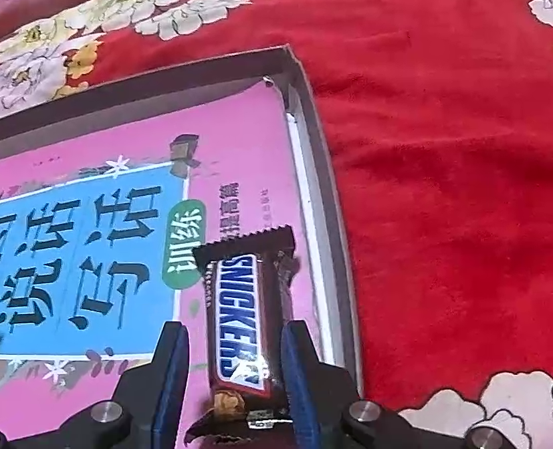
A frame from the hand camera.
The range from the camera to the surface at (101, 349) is 6.2in.
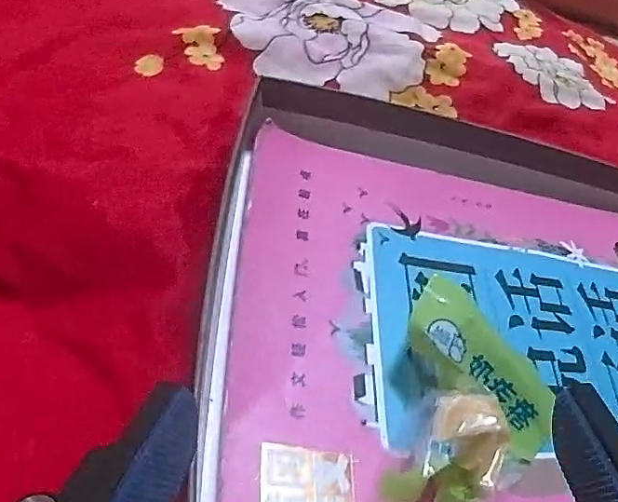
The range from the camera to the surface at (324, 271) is 9.6in.
